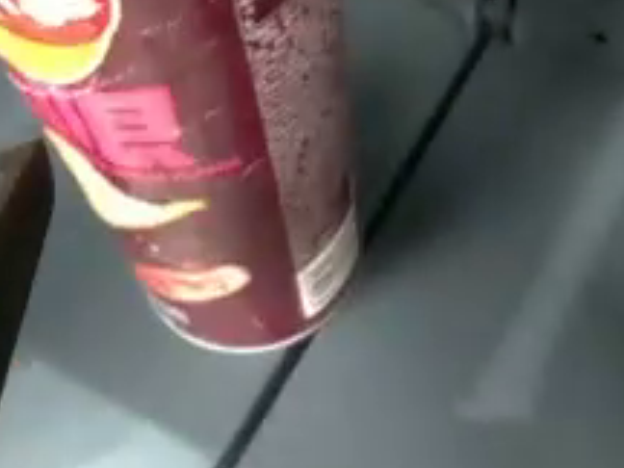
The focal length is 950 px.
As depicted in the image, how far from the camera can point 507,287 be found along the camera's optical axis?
0.26 meters

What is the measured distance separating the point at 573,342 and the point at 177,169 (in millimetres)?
134

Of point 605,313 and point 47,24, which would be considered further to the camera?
point 605,313

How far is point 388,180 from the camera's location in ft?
0.95

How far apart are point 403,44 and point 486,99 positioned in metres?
0.04

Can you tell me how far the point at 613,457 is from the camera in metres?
0.24

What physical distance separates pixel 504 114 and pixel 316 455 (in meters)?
0.12

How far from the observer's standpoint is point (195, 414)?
262 mm

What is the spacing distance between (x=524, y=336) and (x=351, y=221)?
6.0cm

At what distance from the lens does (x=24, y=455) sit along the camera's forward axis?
0.871 feet

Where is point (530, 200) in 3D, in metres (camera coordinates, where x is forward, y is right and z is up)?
(0.273, 0.063, 0.010)

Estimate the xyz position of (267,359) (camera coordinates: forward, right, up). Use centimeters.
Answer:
(26.6, -1.2, -3.5)

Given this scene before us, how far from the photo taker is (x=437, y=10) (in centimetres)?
31.3

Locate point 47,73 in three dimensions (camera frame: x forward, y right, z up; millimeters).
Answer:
(141, -39, 24)

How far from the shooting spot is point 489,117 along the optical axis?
0.944 feet

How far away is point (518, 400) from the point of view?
0.804ft

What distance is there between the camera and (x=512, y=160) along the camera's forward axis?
0.918 feet

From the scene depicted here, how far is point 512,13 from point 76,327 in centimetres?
16.6

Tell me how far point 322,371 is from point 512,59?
0.381ft

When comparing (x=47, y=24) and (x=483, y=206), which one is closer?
(x=47, y=24)
